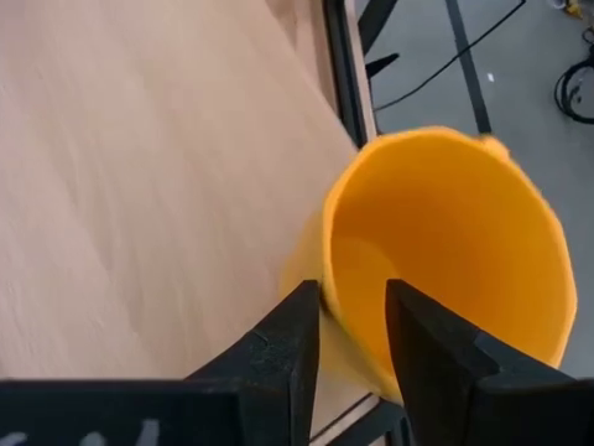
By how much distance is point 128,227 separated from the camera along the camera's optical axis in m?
0.20

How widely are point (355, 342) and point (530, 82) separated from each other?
80.40 inches

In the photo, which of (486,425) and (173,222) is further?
(173,222)

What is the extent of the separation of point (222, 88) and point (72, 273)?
0.408ft

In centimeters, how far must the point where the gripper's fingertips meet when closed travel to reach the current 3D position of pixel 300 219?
11.4

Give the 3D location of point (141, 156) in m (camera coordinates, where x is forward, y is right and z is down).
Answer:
(0.208, -0.079, -0.034)

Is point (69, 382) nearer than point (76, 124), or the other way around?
point (69, 382)

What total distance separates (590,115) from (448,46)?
755 mm

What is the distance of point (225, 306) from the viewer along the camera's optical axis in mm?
196

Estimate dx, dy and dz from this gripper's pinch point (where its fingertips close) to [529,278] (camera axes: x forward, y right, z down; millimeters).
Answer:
(29, 66, 0)

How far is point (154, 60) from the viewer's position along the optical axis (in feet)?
0.74

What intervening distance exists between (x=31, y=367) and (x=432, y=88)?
5.392 ft

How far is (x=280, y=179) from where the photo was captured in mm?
224

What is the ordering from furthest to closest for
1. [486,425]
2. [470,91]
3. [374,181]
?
1. [470,91]
2. [374,181]
3. [486,425]

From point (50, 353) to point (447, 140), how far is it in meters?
0.18

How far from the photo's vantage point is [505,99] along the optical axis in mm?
1648

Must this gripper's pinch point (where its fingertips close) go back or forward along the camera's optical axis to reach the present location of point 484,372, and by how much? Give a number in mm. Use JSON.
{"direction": "back", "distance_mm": 50}

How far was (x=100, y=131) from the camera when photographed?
0.679 ft

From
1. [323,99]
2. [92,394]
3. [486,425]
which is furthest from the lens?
[323,99]

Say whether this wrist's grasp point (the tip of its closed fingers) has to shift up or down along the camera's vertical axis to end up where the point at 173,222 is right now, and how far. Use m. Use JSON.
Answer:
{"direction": "up", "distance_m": 0.020}

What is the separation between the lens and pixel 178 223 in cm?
20.3

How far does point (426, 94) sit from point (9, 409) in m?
1.68

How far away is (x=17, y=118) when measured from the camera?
19.9 centimetres

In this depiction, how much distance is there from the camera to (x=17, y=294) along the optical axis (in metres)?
0.18

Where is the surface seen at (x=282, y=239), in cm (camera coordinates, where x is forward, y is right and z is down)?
(21.4, -0.7, 0.9)

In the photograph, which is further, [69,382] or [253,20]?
[253,20]

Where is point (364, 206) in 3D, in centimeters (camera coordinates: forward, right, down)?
(16.4, 2.8, -0.7)
